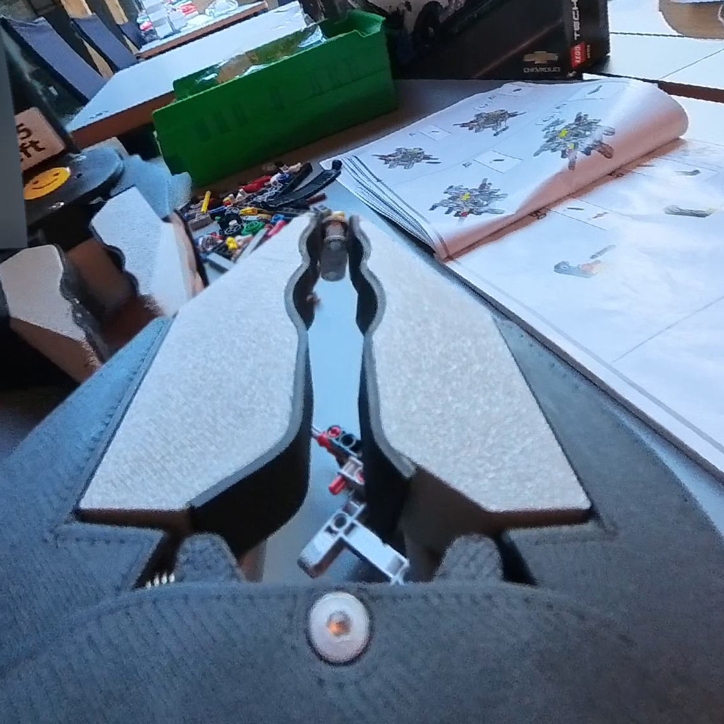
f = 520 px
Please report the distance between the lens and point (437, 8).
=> The camera is separated from point (437, 8) by 552 millimetres.
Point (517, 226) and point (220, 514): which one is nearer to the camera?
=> The nearer to the camera, of point (517, 226) and point (220, 514), is point (220, 514).
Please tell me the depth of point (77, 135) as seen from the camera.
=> The distance from the camera to point (77, 135) is 752 millimetres.
